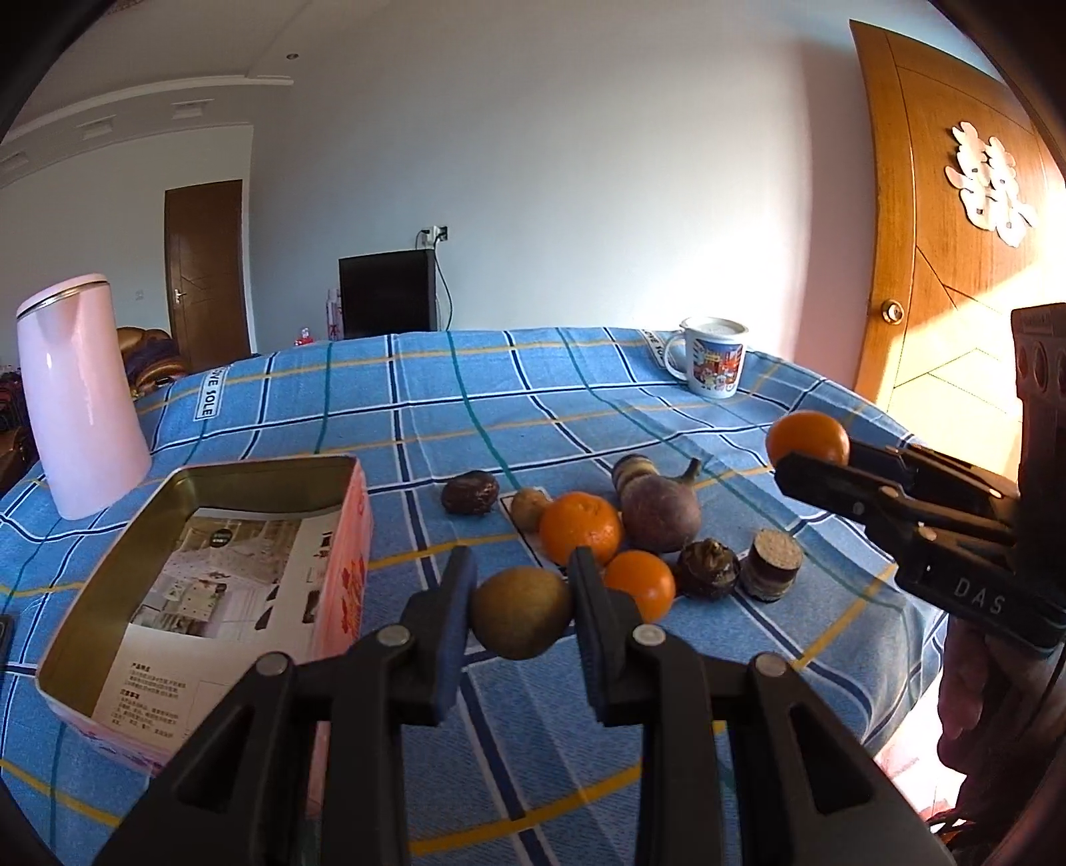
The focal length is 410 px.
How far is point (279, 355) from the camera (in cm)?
43.4
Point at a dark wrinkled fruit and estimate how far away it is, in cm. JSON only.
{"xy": [472, 491], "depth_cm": 25.5}
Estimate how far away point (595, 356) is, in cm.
53.9
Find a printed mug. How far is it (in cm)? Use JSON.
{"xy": [716, 344], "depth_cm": 46.8}
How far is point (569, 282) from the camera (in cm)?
137.4
